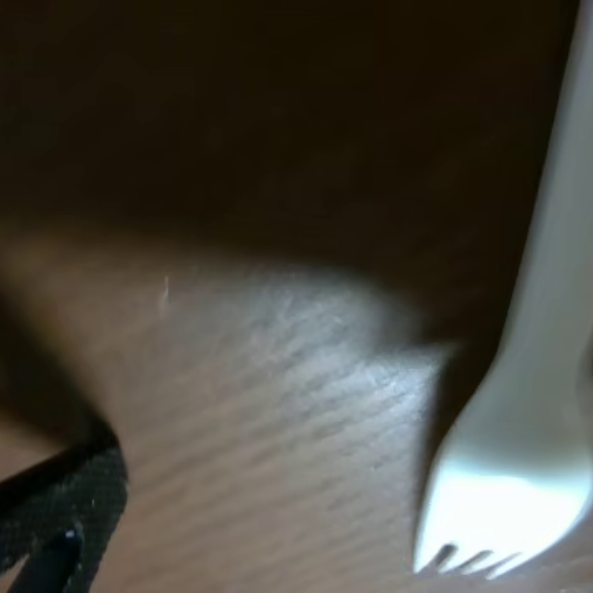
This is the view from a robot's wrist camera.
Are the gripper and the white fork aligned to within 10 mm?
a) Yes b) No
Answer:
b
